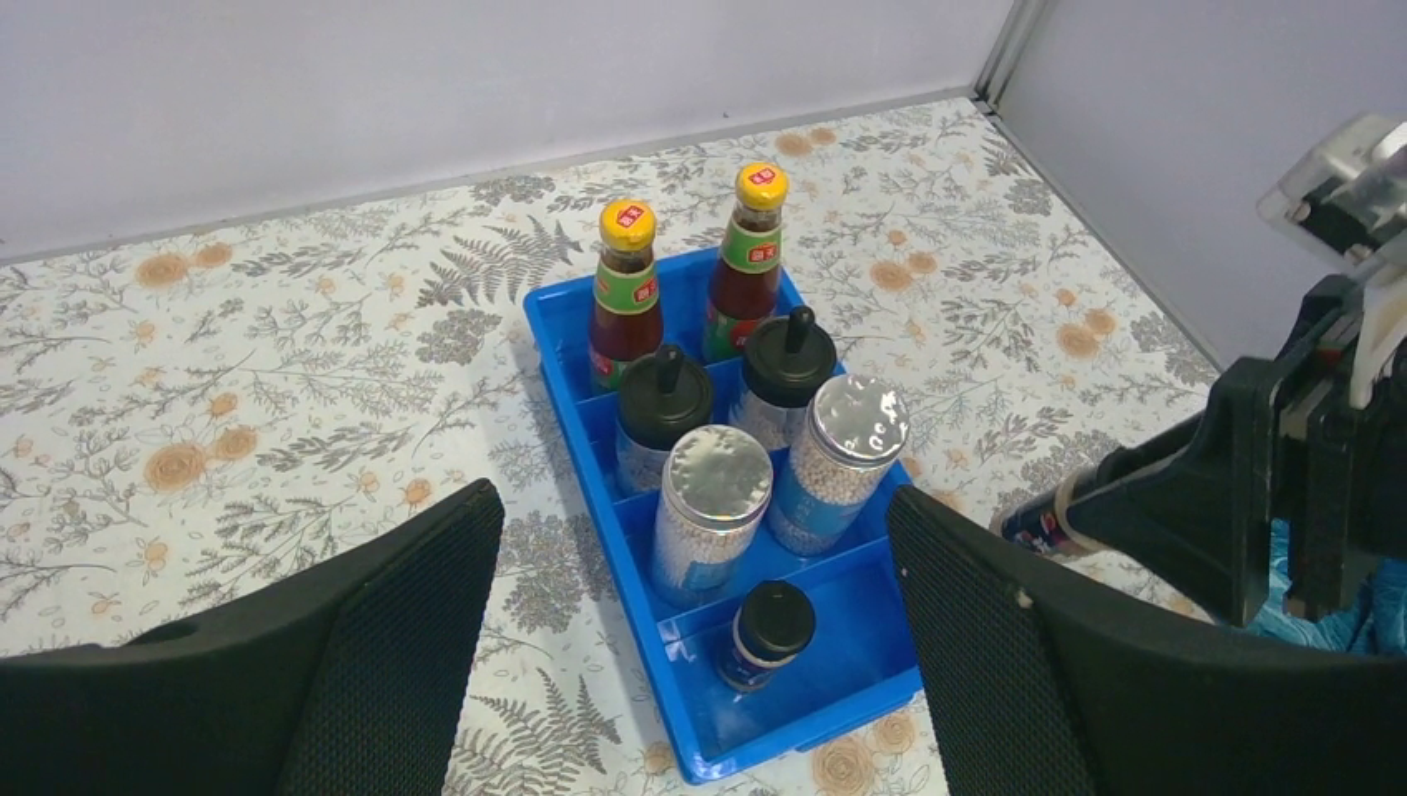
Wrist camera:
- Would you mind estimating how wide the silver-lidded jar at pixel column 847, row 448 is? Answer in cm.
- Roughly 5.4 centimetres.
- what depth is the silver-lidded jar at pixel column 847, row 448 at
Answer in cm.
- Roughly 39.2 centimetres.
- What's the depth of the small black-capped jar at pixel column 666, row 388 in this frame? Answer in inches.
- Roughly 17.3 inches.
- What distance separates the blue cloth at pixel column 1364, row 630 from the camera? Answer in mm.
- Roughly 478 millimetres.
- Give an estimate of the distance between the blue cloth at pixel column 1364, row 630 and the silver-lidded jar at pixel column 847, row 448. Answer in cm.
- Roughly 40.0 centimetres.
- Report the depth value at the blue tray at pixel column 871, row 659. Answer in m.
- Roughly 0.481 metres.
